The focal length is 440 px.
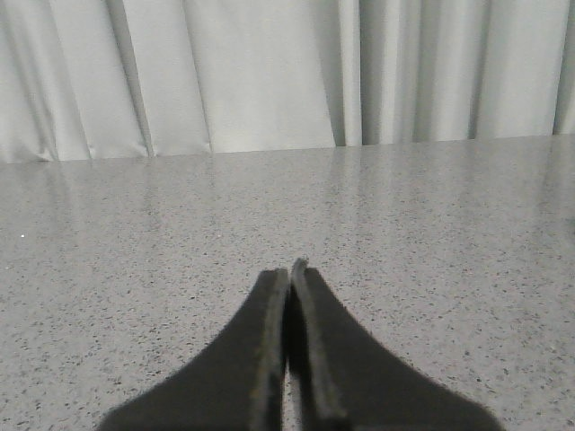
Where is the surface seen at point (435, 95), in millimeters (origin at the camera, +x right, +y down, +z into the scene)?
(234, -159, 706)

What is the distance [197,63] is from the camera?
656mm

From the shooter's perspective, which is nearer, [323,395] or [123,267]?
[323,395]

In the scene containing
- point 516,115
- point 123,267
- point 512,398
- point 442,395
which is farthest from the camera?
point 516,115

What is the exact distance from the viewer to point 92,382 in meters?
0.231

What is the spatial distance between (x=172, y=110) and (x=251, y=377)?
0.633 meters

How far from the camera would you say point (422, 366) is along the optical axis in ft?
0.762

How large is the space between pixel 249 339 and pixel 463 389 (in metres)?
0.178

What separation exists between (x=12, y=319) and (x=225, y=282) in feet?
0.453

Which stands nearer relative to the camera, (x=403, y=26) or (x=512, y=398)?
(x=512, y=398)

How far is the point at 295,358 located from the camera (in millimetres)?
98

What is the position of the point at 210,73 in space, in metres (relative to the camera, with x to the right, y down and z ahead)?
(-0.116, -0.183, 0.661)

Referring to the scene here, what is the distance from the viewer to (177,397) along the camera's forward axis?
0.202 feet

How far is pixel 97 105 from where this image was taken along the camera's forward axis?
649mm

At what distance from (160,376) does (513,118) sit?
68.7 centimetres

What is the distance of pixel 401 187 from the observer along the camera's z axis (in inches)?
19.81

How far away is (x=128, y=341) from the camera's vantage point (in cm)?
26.1

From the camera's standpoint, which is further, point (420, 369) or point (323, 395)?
point (420, 369)

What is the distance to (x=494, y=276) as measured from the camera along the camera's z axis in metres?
0.314

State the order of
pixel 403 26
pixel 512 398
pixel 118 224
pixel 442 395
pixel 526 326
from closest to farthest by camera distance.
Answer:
pixel 442 395 < pixel 512 398 < pixel 526 326 < pixel 118 224 < pixel 403 26

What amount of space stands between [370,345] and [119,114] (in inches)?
25.60

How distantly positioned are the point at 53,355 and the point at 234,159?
0.425 metres

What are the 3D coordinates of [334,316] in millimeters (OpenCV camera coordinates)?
(10, 25, 91)
